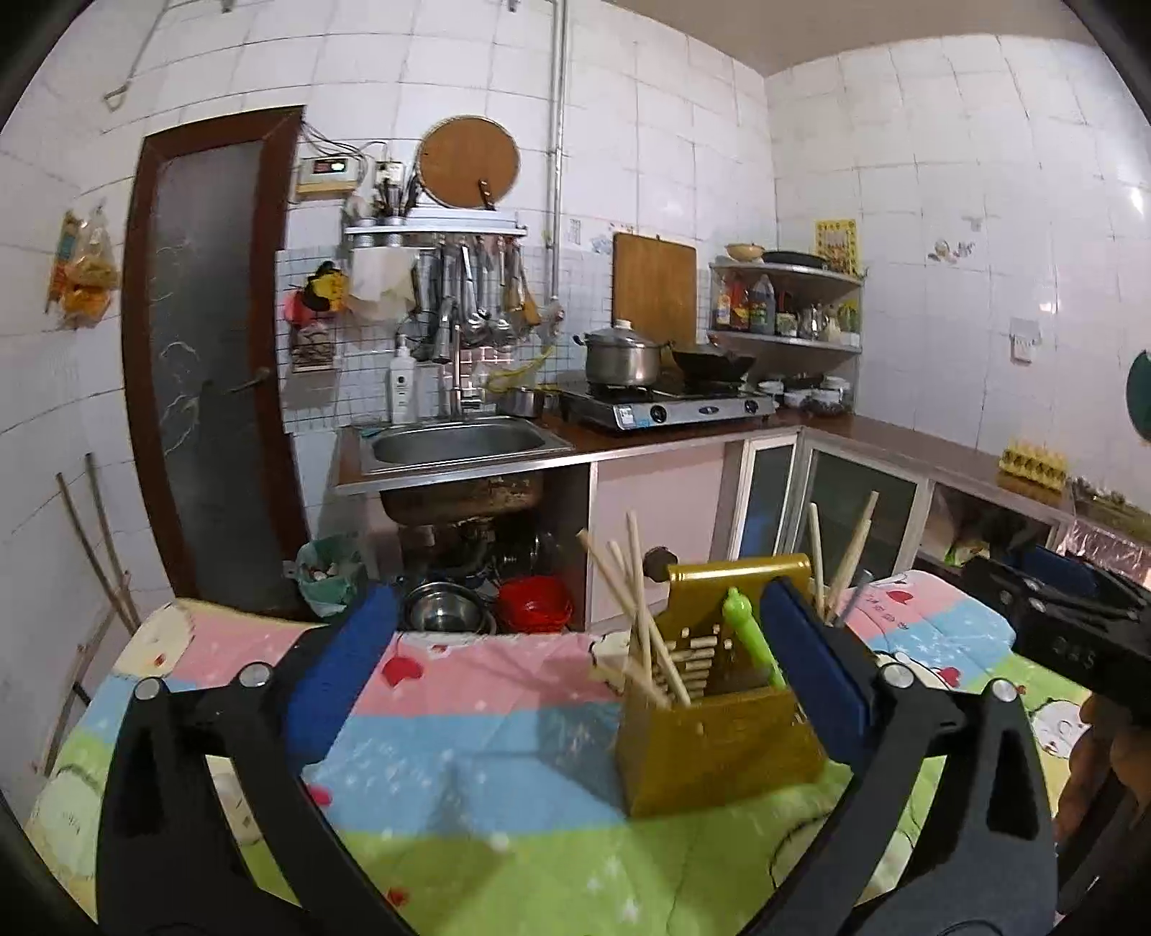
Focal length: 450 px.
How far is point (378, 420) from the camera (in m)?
1.379
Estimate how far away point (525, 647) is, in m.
0.404
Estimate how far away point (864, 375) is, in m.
1.753
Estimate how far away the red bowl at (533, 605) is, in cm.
139.2
